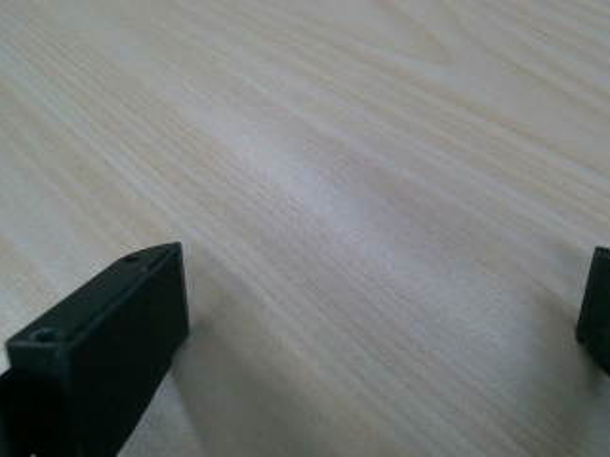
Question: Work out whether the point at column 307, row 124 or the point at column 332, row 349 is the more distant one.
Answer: Comparing the point at column 307, row 124 with the point at column 332, row 349, the object at greater depth is the point at column 307, row 124.

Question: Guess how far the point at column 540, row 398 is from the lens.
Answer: The estimated depth of the point at column 540, row 398 from the camera is 8.7 cm.

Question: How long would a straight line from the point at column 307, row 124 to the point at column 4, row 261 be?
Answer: Taking depth into account, the point at column 307, row 124 and the point at column 4, row 261 are 8.9 cm apart.

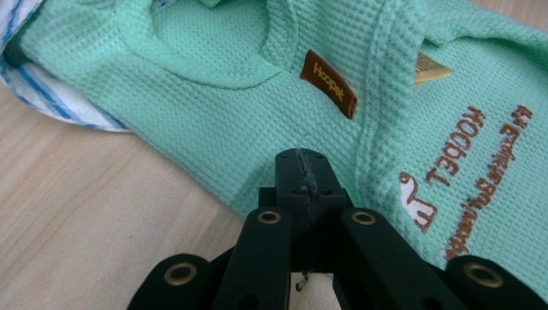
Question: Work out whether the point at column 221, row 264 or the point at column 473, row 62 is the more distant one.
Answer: Comparing the point at column 221, row 264 with the point at column 473, row 62, the object at greater depth is the point at column 473, row 62.

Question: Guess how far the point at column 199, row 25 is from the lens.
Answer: The estimated depth of the point at column 199, row 25 from the camera is 13.4 cm.

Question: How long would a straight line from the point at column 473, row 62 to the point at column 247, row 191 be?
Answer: Taking depth into account, the point at column 473, row 62 and the point at column 247, row 191 are 13.1 cm apart.

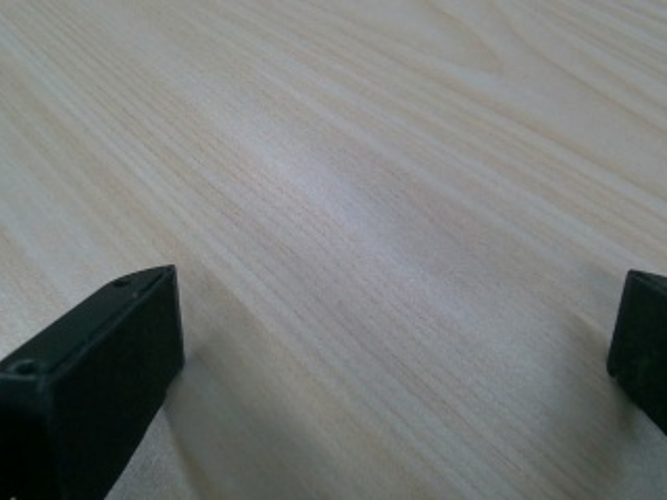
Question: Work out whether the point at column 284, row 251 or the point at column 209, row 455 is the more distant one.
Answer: Comparing the point at column 284, row 251 with the point at column 209, row 455, the object at greater depth is the point at column 284, row 251.

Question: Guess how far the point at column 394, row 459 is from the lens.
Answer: The estimated depth of the point at column 394, row 459 from the camera is 8.9 cm.

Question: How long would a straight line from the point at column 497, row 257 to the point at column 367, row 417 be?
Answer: Taking depth into account, the point at column 497, row 257 and the point at column 367, row 417 are 4.9 cm apart.

